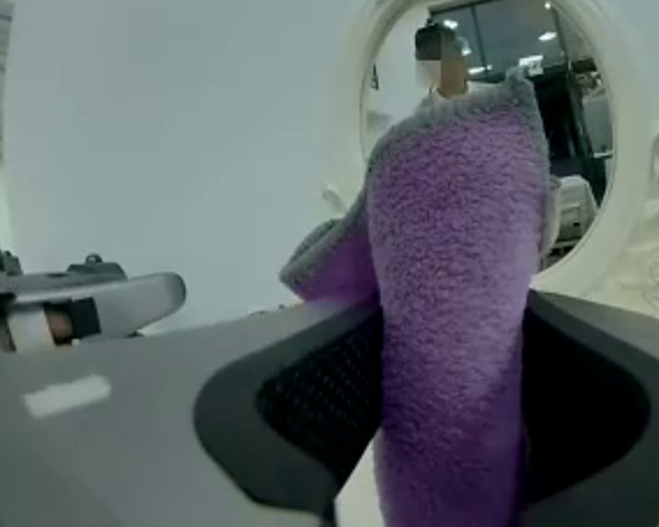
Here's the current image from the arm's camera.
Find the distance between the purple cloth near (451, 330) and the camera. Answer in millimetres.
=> approx. 94 millimetres
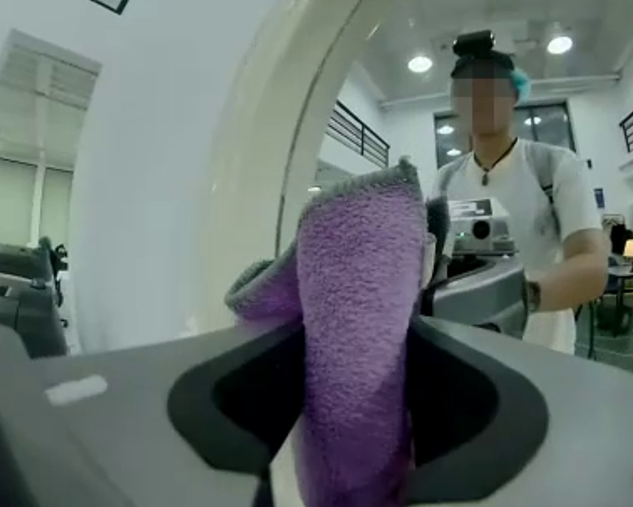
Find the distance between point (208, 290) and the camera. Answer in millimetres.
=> approx. 172 millimetres
